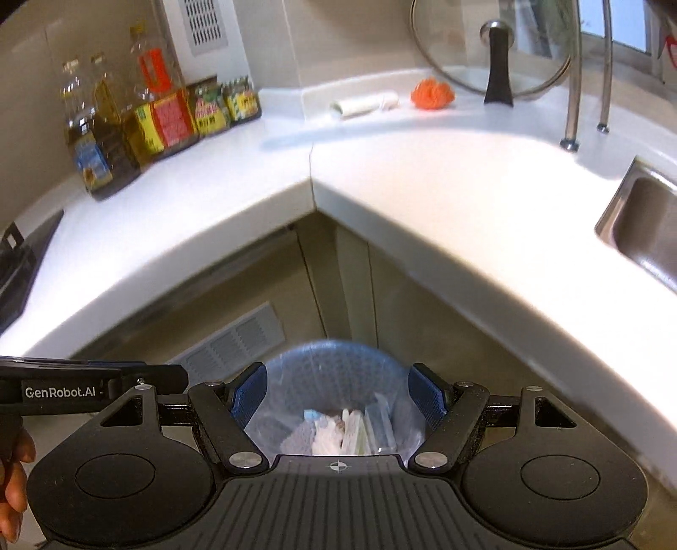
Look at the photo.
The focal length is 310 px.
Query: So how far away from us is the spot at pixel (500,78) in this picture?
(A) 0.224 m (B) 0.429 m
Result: B
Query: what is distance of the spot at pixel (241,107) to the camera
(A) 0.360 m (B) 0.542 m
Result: B
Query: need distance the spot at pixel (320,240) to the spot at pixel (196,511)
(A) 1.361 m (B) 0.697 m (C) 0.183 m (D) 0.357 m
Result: D
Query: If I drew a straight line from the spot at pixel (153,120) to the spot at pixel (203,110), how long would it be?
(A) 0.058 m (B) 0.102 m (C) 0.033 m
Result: B
